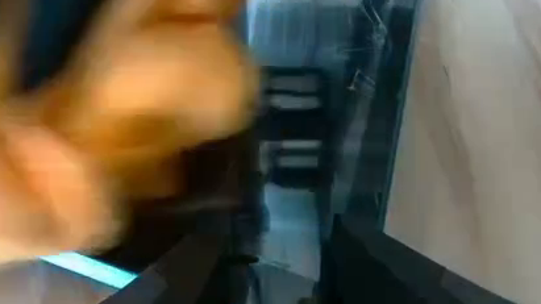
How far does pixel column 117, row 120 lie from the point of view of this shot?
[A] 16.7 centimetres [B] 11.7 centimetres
[B] 11.7 centimetres
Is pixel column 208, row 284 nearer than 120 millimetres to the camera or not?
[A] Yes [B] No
[A] Yes
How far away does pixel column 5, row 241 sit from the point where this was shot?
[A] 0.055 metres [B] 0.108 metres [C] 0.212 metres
[B] 0.108 metres
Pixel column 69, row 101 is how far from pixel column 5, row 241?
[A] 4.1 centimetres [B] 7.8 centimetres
[A] 4.1 centimetres
